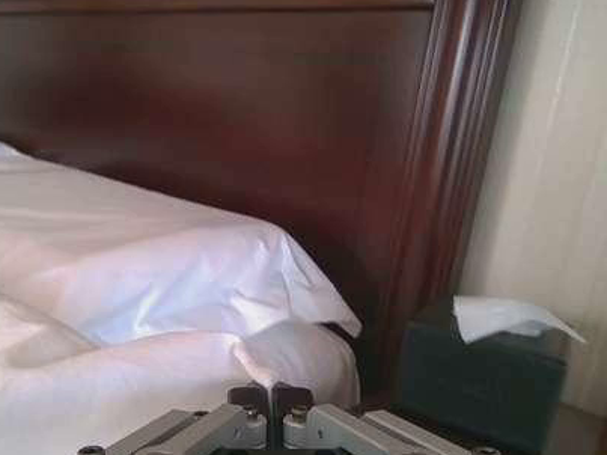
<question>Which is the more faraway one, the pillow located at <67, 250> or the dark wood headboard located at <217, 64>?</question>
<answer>Comparing how far the pillow located at <67, 250> and the dark wood headboard located at <217, 64> are from the camera, the farther is the dark wood headboard.</answer>
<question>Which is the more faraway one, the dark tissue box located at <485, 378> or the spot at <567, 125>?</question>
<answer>Comparing how far the dark tissue box located at <485, 378> and the spot at <567, 125> are from the camera, the farther is the spot at <567, 125>.</answer>
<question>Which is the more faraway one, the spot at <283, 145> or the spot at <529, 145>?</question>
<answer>Comparing how far the spot at <283, 145> and the spot at <529, 145> are from the camera, the farther is the spot at <283, 145>.</answer>
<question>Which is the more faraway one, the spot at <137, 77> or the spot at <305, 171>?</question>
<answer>Comparing how far the spot at <137, 77> and the spot at <305, 171> are from the camera, the farther is the spot at <137, 77>.</answer>
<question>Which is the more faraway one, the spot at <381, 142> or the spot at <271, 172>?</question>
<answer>Comparing how far the spot at <381, 142> and the spot at <271, 172> are from the camera, the farther is the spot at <271, 172>.</answer>
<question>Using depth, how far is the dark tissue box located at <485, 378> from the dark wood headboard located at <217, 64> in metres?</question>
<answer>As the crow flies, the dark tissue box located at <485, 378> to the dark wood headboard located at <217, 64> is 0.651 metres.</answer>
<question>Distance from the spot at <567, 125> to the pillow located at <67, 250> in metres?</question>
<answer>As the crow flies, the pillow located at <67, 250> to the spot at <567, 125> is 0.550 metres.</answer>
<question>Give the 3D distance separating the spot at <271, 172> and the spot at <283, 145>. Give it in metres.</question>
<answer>Straight-line distance, the spot at <271, 172> to the spot at <283, 145>: 0.046 metres.</answer>
